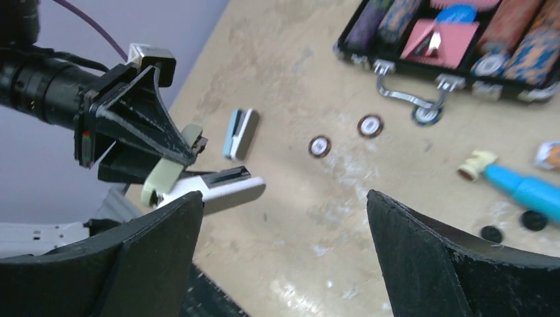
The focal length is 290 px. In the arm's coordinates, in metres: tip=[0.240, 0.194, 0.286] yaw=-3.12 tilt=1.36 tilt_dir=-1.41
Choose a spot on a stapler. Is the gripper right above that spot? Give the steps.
Stapler: at (218, 190)
Spot straight below the gripper: (398, 274)
Gap right in the image: about -0.089 m
Gap up in the image: about 0.047 m
Image right, in the arm's axes = (cos(yaw), sin(yaw)) = (cos(-3.12), sin(-3.12)) = (-1.000, -0.022)
Image up, in the arm's axes = (-sin(yaw), cos(yaw)) = (0.022, -1.000)
Move = gap right * image right + gap up * image up = -0.089 * (-1.000, -0.022) + 0.047 * (0.022, -1.000) = (0.090, -0.045) m
Target = tip + move = (0.240, 0.194) + (0.090, -0.045) = (0.330, 0.149) m
Length of the move = sqrt(0.090^2 + (-0.045)^2) = 0.101 m
Lined up (within 0.02 m)? 0.101 >= 0.02, so no
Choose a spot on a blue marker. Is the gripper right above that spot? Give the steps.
Blue marker: at (529, 188)
Spot straight below the gripper: (398, 274)
Gap right in the image: about 0.149 m
Gap up in the image: about 0.067 m
Image right, in the arm's axes = (cos(yaw), sin(yaw)) = (cos(-3.12), sin(-3.12)) = (-1.000, -0.022)
Image up, in the arm's axes = (-sin(yaw), cos(yaw)) = (0.022, -1.000)
Move = gap right * image right + gap up * image up = 0.149 * (-1.000, -0.022) + 0.067 * (0.022, -1.000) = (-0.148, -0.070) m
Target = tip + move = (0.240, 0.194) + (-0.148, -0.070) = (0.092, 0.124) m
Length of the move = sqrt((-0.148)^2 + (-0.070)^2) = 0.164 m
Lined up (within 0.02 m)? 0.164 >= 0.02, so no
